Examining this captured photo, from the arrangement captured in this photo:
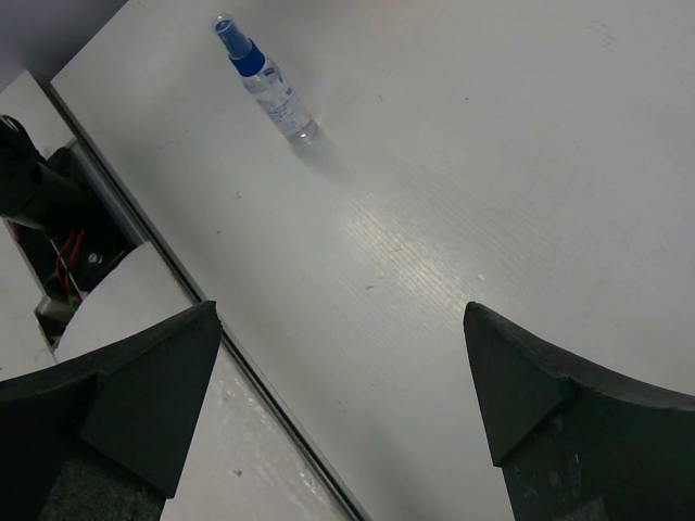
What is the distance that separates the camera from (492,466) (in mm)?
266

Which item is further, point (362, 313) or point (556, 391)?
point (362, 313)

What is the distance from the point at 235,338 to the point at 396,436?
0.510 ft

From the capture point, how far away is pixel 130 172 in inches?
18.30

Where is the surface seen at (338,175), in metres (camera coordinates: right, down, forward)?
(-0.016, -0.072, 0.374)

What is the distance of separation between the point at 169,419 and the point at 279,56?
16.62 inches

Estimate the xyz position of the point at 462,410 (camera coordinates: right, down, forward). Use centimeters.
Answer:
(7.0, 10.2, 28.2)

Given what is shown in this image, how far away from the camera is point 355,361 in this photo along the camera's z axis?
31.6 cm

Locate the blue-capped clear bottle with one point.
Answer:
(269,86)

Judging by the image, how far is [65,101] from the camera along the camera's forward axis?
21.66 inches

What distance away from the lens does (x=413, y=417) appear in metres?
0.291

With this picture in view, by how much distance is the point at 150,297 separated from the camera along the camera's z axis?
15.46 inches

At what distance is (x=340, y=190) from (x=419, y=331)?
0.140 metres

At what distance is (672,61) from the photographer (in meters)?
0.311

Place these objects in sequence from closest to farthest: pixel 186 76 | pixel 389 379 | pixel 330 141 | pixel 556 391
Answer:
pixel 556 391 < pixel 389 379 < pixel 330 141 < pixel 186 76

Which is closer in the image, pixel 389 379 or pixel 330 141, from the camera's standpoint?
pixel 389 379

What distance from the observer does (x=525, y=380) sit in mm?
94

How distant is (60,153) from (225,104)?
219 mm
